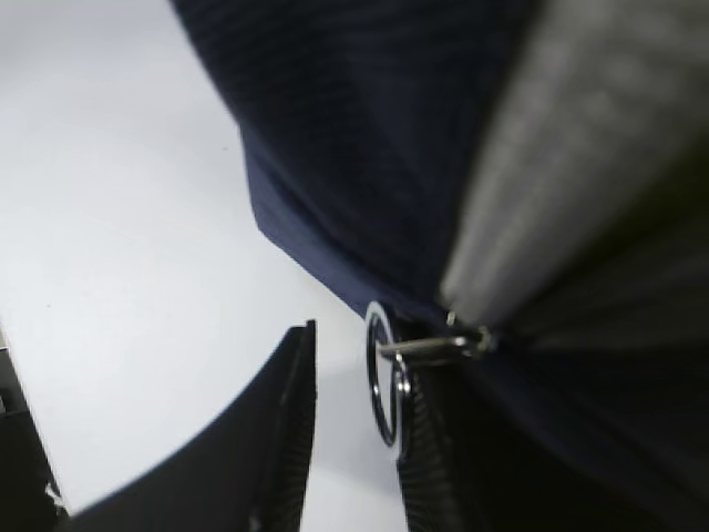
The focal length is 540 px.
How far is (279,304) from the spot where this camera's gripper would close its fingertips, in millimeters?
70

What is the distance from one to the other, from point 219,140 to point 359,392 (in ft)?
0.354

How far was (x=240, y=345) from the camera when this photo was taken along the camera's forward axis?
0.181m

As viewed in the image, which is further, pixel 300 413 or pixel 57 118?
pixel 57 118

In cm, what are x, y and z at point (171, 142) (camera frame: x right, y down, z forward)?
(-7.1, -3.9, 20.7)

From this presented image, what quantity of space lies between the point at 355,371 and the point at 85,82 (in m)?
0.154

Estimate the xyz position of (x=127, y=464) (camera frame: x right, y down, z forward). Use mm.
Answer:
(-70, 66, 167)

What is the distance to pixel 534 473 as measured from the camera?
0.067 m

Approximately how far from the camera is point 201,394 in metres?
0.175

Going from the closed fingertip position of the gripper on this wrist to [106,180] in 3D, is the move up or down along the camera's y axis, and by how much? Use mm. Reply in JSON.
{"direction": "up", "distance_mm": 50}

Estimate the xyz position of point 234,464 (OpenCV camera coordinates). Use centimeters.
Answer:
(-1.5, 2.7, 6.9)

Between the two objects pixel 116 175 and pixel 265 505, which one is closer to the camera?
pixel 265 505

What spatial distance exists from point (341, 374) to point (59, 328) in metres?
0.094

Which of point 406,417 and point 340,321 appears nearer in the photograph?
point 406,417

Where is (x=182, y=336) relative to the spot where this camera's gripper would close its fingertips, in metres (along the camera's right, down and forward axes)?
(-0.057, 0.005, 0.060)

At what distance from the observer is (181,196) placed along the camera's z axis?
19.9 cm

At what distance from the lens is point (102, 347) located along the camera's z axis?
179 millimetres

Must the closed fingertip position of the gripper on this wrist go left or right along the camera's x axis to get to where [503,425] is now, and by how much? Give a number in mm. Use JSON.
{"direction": "right", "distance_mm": 22}

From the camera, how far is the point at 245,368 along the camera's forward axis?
17.8 cm

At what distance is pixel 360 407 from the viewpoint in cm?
17.6

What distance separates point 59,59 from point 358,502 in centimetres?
20.1

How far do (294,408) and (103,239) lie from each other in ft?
0.429

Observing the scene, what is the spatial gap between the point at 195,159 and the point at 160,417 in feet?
0.304

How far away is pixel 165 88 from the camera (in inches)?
8.50

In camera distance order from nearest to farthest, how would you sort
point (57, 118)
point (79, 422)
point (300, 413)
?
1. point (300, 413)
2. point (79, 422)
3. point (57, 118)

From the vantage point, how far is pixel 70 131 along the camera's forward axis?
8.15 inches

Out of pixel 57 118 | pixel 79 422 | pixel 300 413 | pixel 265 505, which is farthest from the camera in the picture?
pixel 57 118
